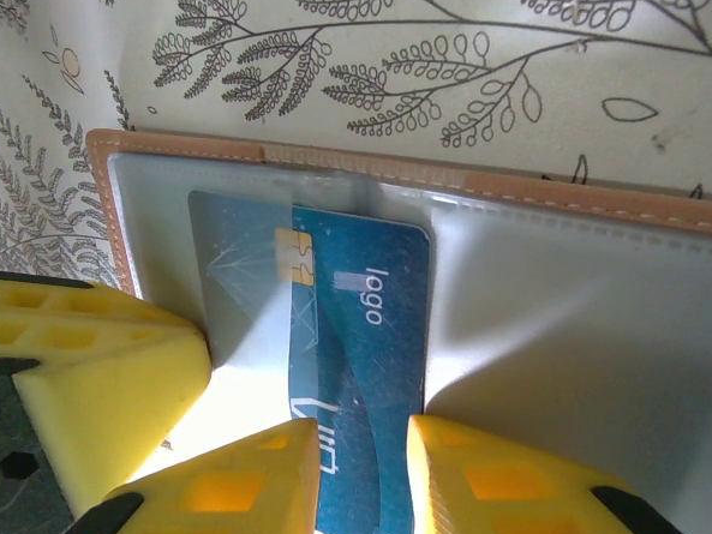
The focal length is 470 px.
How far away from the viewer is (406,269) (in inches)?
3.34

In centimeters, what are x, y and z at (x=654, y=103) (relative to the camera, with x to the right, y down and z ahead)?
(3.9, -2.1, 5.9)

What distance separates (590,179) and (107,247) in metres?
0.139

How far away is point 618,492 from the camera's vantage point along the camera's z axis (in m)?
0.061

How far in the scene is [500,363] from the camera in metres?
0.083

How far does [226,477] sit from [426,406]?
4.2cm

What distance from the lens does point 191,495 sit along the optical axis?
0.066 metres

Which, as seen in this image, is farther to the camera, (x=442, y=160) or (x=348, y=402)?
(x=348, y=402)

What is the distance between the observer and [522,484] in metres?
0.071

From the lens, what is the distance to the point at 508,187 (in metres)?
0.073

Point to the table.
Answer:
(453,46)

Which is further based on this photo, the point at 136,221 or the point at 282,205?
the point at 136,221

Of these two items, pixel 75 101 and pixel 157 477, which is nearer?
pixel 157 477

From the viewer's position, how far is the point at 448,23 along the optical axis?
7.0 centimetres

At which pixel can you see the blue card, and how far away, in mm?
[369,322], 93 mm

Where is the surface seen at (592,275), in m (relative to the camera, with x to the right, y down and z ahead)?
(0.036, 0.001, 0.071)

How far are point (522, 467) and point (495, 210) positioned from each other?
1.56 inches

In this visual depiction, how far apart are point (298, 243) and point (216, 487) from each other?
0.046 metres

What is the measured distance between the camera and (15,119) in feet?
0.499
